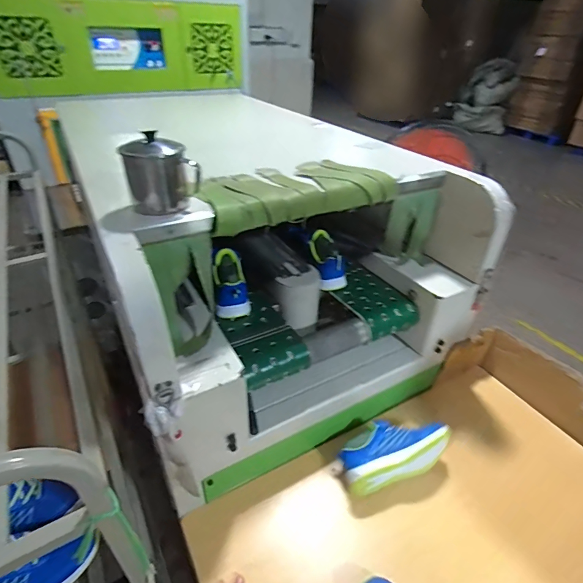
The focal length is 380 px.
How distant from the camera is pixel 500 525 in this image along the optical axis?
27.15 inches

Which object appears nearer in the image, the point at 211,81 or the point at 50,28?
the point at 50,28

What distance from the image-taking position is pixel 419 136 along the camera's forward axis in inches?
45.65

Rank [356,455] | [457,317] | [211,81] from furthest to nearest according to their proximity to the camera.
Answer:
[211,81] > [457,317] > [356,455]

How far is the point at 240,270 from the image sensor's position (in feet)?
2.621

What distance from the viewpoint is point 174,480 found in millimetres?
604

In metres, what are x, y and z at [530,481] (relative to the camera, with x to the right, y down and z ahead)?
(0.482, 0.383, 0.765)

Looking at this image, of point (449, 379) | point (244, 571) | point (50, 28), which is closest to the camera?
point (244, 571)

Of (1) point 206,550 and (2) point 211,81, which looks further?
(2) point 211,81

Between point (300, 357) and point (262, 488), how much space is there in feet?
0.875

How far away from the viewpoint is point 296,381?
79.2 centimetres

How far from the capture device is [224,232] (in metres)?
0.590

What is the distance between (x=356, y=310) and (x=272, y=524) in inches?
17.06

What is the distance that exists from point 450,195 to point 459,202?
0.084ft

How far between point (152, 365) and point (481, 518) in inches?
25.72

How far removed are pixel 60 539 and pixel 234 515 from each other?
39.0cm

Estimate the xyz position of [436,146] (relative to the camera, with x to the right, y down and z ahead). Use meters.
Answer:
(0.446, -0.448, 1.171)

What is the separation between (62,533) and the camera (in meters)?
0.367

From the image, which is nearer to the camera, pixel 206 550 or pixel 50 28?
pixel 206 550

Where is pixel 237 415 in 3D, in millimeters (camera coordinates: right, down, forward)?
(-94, 215, 660)

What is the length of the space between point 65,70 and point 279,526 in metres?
1.792

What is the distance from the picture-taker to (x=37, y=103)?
149.9cm

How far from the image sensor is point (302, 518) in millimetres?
696
